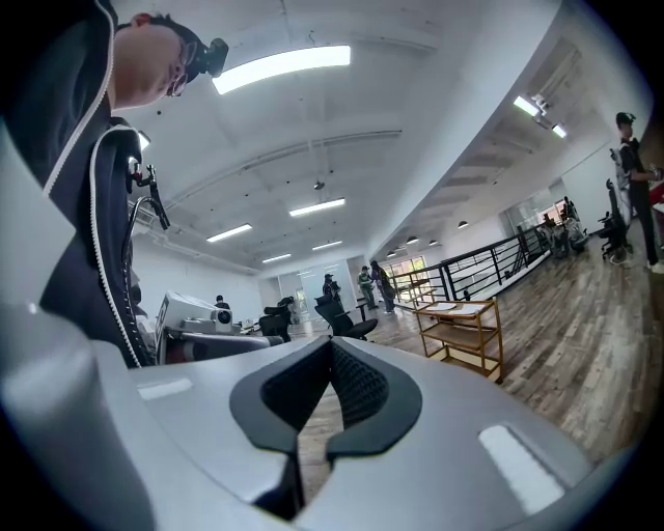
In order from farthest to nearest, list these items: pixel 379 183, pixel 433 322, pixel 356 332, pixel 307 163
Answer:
1. pixel 379 183
2. pixel 307 163
3. pixel 433 322
4. pixel 356 332

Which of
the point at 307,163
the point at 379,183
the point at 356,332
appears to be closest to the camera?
the point at 356,332

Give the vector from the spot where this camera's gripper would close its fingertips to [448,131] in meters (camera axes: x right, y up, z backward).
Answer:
(1.423, 1.602, -1.222)

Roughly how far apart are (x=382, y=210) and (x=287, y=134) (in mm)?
3218

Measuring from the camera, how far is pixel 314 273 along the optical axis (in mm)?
5970

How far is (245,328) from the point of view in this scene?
256.8 centimetres

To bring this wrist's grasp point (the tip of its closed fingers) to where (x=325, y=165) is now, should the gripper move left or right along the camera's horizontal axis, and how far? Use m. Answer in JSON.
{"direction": "left", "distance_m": 0.151}

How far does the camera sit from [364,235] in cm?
659.1

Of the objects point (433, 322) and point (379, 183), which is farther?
point (379, 183)

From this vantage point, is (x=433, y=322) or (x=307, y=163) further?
(x=307, y=163)

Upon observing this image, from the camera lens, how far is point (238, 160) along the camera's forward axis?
6.877 ft

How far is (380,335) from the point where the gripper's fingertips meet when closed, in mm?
3103

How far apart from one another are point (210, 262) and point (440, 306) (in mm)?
5782

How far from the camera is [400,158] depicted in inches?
101.48

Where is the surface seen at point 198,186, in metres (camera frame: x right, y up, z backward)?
(-2.399, 1.288, -2.155)

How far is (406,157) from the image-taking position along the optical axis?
240.7 cm

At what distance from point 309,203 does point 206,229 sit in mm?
3178

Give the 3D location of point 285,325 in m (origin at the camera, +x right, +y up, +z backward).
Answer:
(-0.738, -1.060, -2.307)

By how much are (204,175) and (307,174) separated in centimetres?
206.0

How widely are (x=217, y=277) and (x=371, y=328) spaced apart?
16.372 feet

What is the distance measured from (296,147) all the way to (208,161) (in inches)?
57.41

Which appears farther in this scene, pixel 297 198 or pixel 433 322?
pixel 297 198

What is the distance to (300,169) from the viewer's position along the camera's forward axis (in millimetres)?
3019

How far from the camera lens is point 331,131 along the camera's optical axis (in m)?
2.079

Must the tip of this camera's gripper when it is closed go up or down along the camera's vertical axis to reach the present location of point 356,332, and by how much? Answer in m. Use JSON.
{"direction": "down", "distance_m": 0.944}

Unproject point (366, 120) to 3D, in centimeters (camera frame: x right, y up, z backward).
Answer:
(54.1, 217.9, -198.9)

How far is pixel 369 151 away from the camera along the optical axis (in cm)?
291.6
